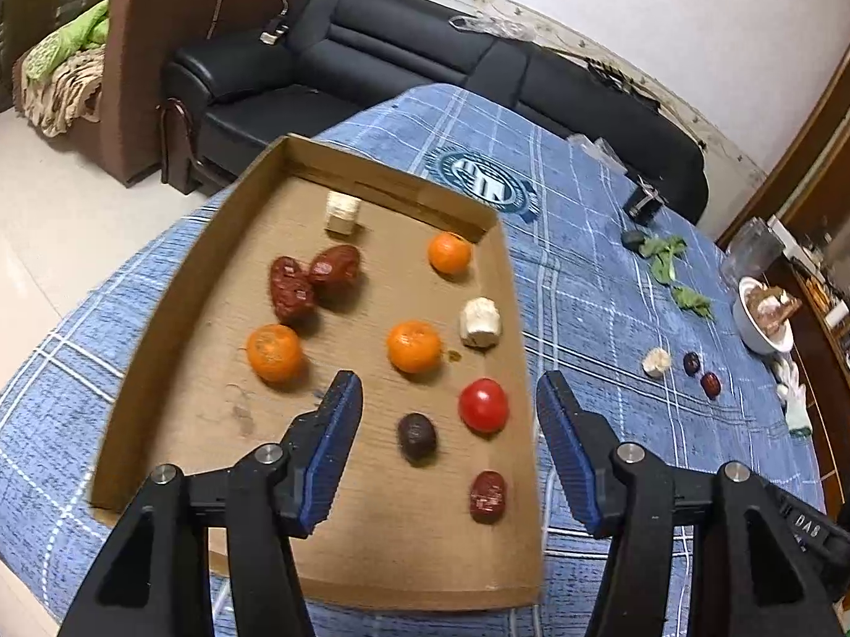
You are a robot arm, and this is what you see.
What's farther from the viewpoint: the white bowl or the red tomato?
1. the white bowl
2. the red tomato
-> 1
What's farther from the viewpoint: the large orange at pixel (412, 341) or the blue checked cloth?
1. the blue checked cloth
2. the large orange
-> 1
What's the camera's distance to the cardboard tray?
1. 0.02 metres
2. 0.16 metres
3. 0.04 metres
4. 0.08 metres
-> 2
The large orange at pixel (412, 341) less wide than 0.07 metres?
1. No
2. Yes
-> 2
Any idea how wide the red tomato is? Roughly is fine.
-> 0.03 metres.
